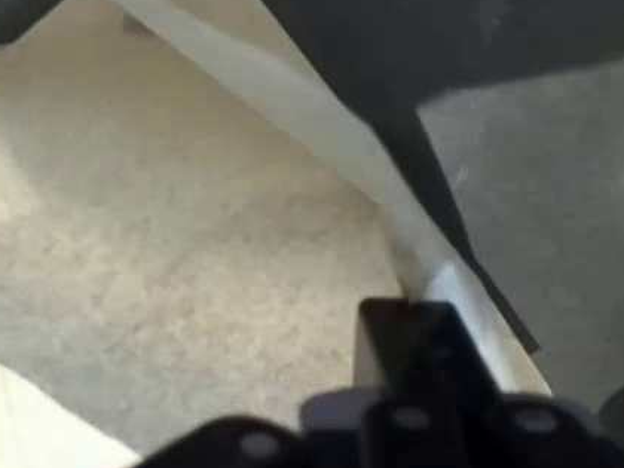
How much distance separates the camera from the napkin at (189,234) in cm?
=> 28.7 cm.
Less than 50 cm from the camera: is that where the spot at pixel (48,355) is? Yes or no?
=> yes
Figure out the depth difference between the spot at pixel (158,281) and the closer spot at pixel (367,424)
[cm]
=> About 16.1 cm further away.
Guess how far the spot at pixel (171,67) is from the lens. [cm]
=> Somewhere near 28.0 cm.
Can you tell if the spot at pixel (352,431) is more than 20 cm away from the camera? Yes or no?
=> no
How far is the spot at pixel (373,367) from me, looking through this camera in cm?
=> Around 15.2 cm.
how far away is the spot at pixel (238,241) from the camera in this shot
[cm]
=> Its depth is about 28.7 cm.
